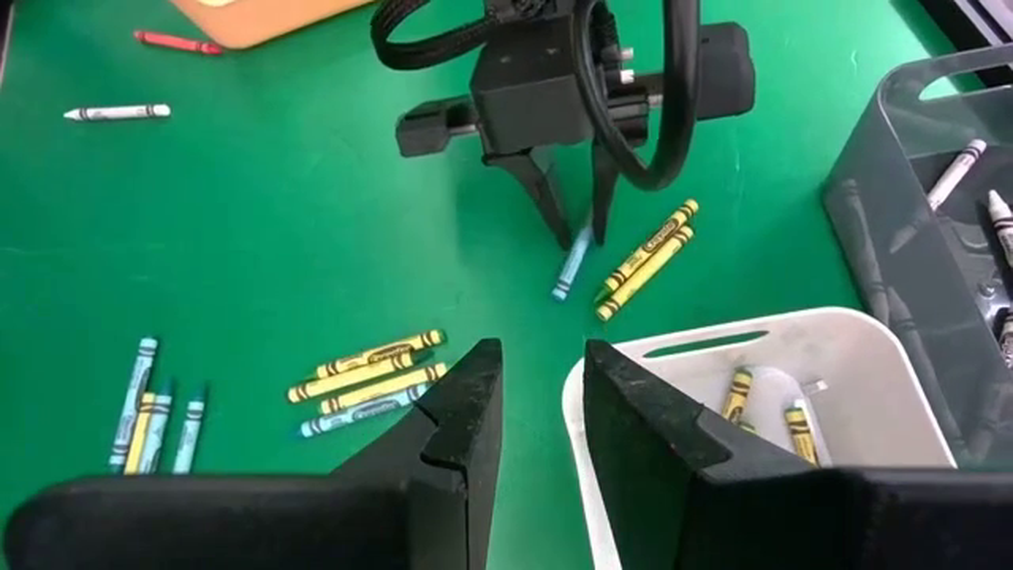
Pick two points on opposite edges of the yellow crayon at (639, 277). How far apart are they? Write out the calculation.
Real size ≈ 7.8 cm
Edge pixels: (599, 318), (689, 228)
Size in the image = √((689 − 599)² + (318 − 228)²) = 127 px
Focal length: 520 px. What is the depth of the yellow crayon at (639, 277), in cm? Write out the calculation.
Distance from the camera = focal length × real size ÷ size in the image = 520 × 7.8 ÷ 127 = 31.9 cm
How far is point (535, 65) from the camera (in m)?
0.211
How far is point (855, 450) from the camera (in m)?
0.236
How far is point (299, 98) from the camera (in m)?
0.398
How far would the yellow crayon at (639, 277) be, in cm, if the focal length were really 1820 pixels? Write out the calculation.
Distance from the camera = focal length × real size ÷ size in the image = 1820 × 7.8 ÷ 127 = 111.8 cm
